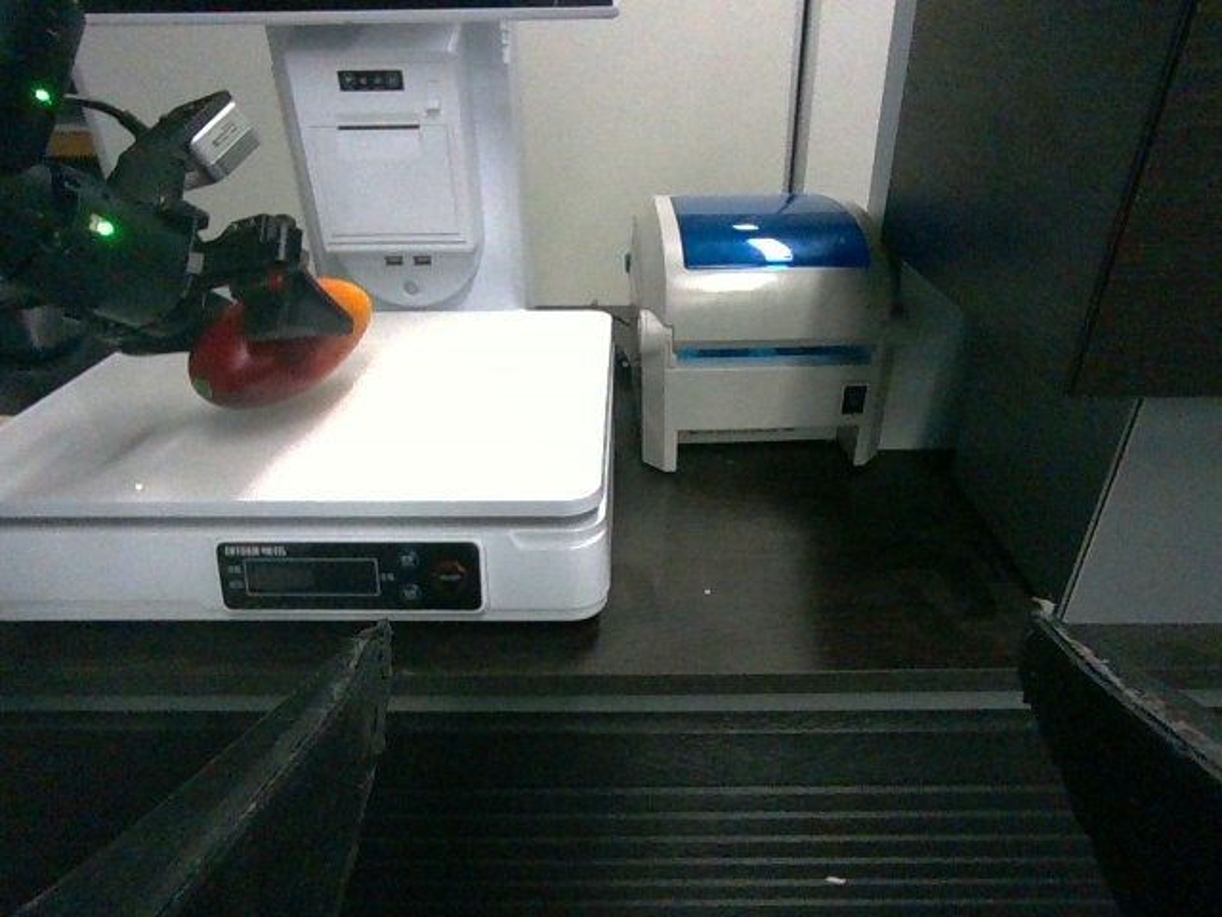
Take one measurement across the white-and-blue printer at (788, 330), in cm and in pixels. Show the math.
Physical size: about 16.4 cm
Endpoints: (637, 333), (882, 329)
Apparent size = sqrt((882 - 637)^2 + (333 - 329)^2) = 245 px
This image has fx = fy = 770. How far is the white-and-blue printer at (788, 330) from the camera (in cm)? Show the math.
Distance from the camera = focal length * physical size / apparent size = 770 * 16.4 / 245 = 51.5 cm
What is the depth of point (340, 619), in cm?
38.8
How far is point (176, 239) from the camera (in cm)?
34.0
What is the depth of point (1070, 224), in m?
0.29
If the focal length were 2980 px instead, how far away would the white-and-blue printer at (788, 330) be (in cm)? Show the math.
Distance from the camera = focal length * physical size / apparent size = 2980 * 16.4 / 245 = 199.5 cm
